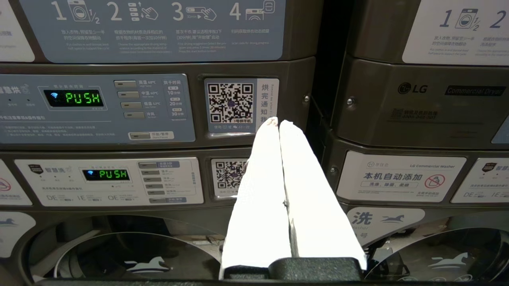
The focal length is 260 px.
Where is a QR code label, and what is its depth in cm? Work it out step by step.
Location: (230, 95)
Endpoints: (208, 103), (253, 103)
Apparent size = 253 - 208 = 45 px
Physical size ≈ 6.1 cm
Distance = focal length × physical size / apparent size = 260 × 6.1 / 45 = 35.2 cm
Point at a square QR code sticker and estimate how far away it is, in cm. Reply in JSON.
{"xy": [228, 168], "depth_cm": 42.7}
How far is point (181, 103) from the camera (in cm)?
34.7
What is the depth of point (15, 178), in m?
0.422
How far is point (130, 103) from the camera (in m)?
0.343
